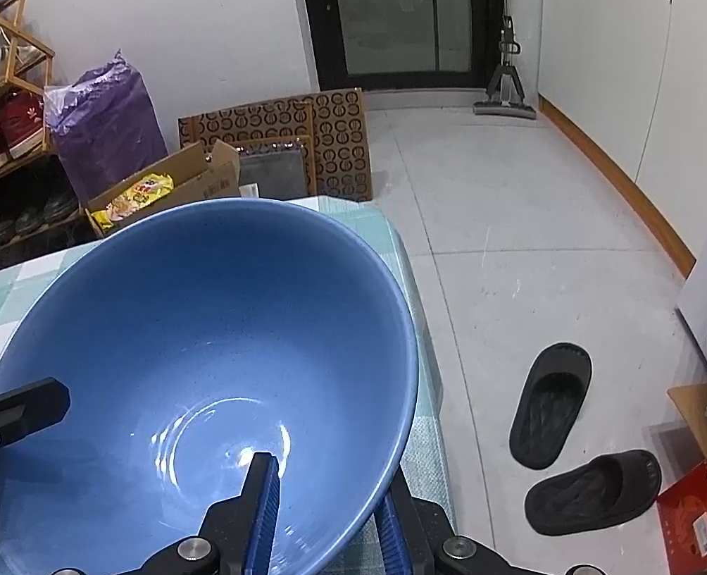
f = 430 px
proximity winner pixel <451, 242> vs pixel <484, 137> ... pixel <451, 242>
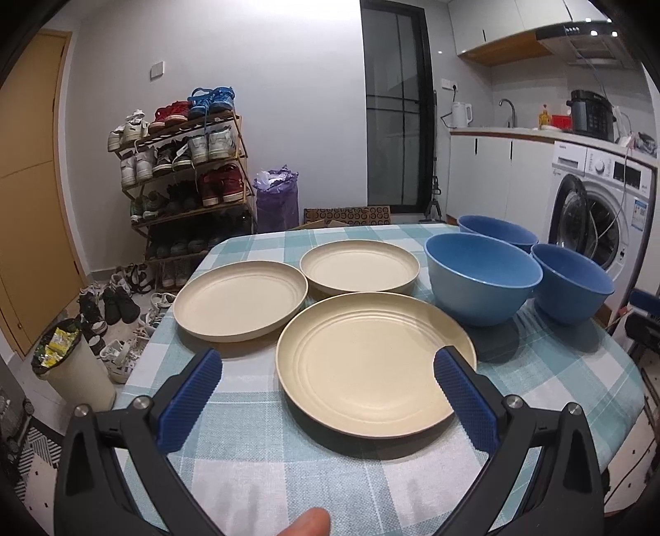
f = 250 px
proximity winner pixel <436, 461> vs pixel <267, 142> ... pixel <436, 461>
